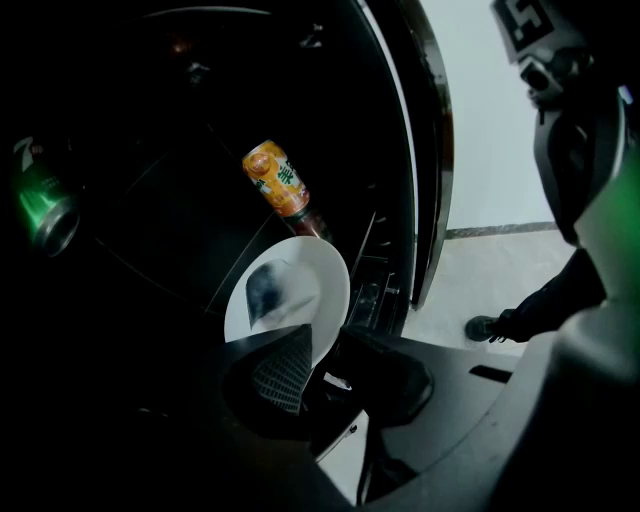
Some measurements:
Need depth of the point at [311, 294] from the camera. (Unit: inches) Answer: 5.1 inches
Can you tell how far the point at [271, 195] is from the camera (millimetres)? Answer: 203 millimetres
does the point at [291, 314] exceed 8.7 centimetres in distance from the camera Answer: yes
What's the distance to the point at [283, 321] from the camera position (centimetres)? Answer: 12.5 centimetres
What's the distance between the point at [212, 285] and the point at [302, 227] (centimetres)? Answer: 18.4 centimetres
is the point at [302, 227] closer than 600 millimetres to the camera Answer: yes
